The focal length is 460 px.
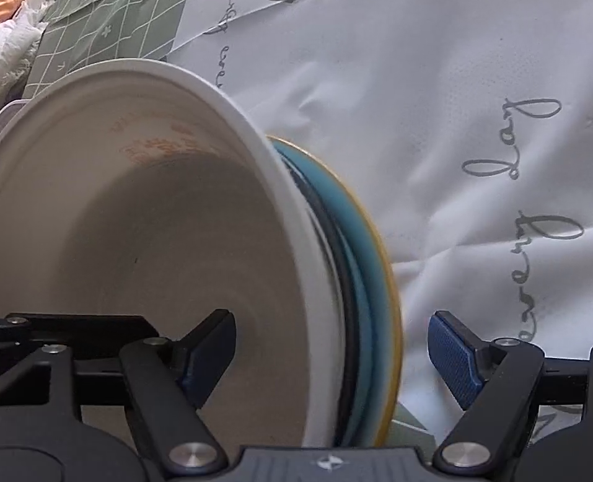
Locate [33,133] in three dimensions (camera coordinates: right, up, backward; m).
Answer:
(-0.083, 0.032, -0.125)

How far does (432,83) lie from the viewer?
0.642ft

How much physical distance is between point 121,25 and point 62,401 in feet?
1.509

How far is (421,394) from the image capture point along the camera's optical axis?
151mm

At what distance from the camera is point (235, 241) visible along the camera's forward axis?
0.475ft

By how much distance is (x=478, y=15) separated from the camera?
0.190 metres

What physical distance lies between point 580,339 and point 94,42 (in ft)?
1.693

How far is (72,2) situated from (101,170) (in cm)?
60.0

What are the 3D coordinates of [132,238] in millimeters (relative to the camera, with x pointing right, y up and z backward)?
(-57, 0, -154)

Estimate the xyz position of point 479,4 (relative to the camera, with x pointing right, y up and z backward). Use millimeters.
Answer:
(88, 115, -192)

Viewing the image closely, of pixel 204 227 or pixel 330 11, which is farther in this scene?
pixel 330 11

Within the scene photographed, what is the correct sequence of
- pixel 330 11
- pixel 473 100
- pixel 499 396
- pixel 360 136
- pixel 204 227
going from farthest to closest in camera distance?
pixel 330 11
pixel 360 136
pixel 473 100
pixel 204 227
pixel 499 396

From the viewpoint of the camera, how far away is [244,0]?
306mm

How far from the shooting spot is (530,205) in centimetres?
15.2

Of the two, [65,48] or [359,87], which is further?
[65,48]

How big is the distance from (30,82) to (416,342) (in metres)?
0.553

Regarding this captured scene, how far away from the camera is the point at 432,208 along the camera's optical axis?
179 mm

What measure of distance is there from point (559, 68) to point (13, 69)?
26.89 inches

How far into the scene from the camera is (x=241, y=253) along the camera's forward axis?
144mm

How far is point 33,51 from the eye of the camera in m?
0.574

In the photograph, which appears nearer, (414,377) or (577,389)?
(577,389)

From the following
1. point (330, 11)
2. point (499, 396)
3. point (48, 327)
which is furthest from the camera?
point (330, 11)

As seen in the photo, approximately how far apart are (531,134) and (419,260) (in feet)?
0.219
